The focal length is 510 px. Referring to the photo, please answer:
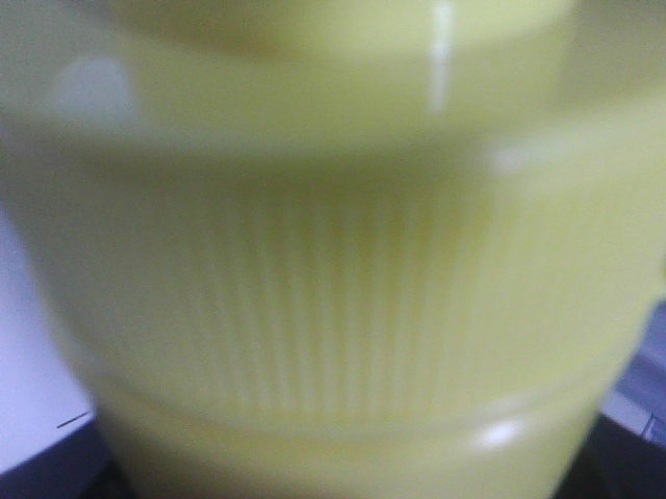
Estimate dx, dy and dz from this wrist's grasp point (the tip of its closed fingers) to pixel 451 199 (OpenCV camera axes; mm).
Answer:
(25, -41, 3)

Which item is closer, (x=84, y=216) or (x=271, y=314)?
(x=271, y=314)

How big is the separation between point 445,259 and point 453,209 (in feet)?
0.060

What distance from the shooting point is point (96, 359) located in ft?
0.296

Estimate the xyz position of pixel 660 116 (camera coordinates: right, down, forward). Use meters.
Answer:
(0.151, -0.055, 0.236)

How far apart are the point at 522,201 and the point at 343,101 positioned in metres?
0.127

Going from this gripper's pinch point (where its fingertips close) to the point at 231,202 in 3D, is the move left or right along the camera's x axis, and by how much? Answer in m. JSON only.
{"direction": "left", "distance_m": 0.023}

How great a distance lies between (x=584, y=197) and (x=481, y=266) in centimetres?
22.3

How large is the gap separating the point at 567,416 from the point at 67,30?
0.600ft

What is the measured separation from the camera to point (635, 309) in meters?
0.243

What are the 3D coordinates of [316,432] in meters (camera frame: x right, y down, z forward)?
(-0.002, 0.028, 0.074)

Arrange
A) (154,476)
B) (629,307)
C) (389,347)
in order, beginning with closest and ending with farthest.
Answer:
(154,476) < (389,347) < (629,307)

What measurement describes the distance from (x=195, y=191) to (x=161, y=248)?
16mm

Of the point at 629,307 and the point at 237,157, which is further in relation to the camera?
the point at 629,307

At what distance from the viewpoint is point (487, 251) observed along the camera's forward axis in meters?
0.110

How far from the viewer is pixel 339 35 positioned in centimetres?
23.2

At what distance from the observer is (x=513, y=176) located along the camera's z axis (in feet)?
0.491

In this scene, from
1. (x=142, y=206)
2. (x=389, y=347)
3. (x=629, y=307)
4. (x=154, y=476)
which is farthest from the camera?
(x=629, y=307)

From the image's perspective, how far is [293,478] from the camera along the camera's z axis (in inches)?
2.59

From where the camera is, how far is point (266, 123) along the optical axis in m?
0.157

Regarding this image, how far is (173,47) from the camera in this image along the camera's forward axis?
0.585 ft

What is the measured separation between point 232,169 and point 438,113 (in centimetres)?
20.1

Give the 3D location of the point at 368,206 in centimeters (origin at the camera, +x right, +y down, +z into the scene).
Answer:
(0.8, -0.6, 10.3)

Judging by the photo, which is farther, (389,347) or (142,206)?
(142,206)

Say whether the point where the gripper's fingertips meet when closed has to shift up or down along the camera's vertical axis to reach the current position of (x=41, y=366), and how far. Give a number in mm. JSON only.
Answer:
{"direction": "down", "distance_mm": 34}

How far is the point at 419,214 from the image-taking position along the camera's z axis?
0.105 m

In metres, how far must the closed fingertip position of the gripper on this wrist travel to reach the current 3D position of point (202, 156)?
0.061
